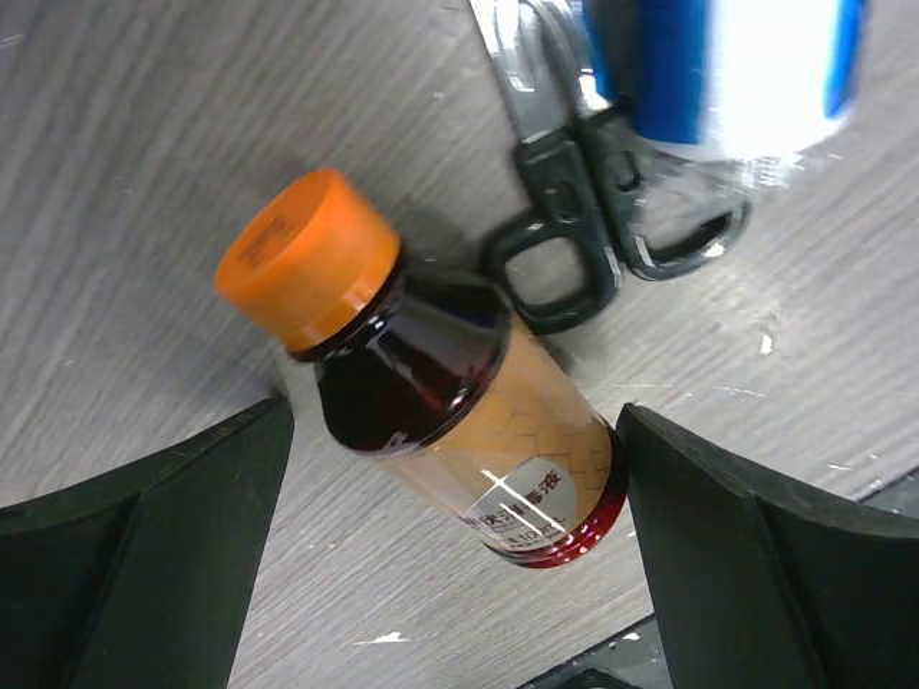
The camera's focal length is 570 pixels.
| lateral gap to the white-and-blue roll near (744, 79) | right 4.4cm |
| the scissors near (585, 185) lateral offset | right 2.8cm |
| distance from fingertips to the brown bottle near (438, 386) | 5.0cm |
